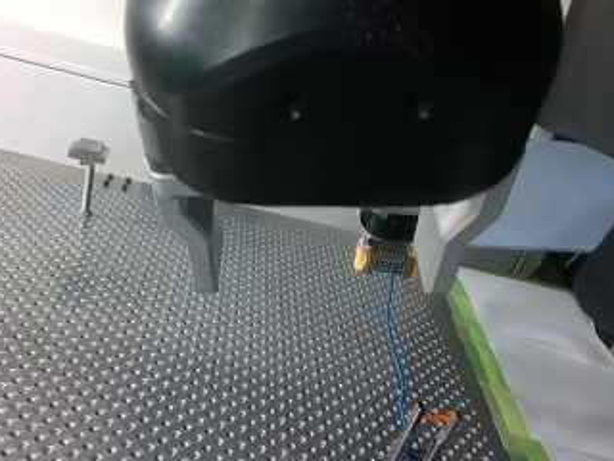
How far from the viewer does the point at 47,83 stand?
1.33m

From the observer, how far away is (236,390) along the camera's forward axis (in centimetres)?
59.2

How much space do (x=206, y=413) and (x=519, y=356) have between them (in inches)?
19.08

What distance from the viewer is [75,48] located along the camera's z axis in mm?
1456

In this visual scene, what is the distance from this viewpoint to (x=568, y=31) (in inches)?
54.88

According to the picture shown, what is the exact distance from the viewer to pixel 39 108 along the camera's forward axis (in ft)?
4.45

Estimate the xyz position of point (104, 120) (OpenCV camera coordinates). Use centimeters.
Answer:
(-48.1, -26.2, 137.7)

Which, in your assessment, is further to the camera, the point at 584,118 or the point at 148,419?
the point at 584,118

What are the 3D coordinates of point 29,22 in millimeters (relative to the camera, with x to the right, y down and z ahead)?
(-722, -542, 1510)

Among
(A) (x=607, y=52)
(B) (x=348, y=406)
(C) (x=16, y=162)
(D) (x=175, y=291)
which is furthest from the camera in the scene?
(A) (x=607, y=52)

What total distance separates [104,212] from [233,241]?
0.632 feet

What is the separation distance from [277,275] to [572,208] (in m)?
0.67

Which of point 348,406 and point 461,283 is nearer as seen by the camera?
point 348,406

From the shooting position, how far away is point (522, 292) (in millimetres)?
1030

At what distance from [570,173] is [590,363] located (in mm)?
548

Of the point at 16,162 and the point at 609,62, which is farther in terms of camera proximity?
the point at 609,62

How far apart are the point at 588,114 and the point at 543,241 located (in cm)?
54.4

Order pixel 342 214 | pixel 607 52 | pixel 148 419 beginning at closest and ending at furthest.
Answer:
1. pixel 148 419
2. pixel 342 214
3. pixel 607 52

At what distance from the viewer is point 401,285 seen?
90.9cm

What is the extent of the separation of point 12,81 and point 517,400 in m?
1.24

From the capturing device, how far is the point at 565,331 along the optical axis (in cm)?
95.8

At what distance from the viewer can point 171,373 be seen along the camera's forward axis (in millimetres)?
587

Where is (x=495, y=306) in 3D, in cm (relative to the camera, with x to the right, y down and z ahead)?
(30.1, 12.1, 94.6)
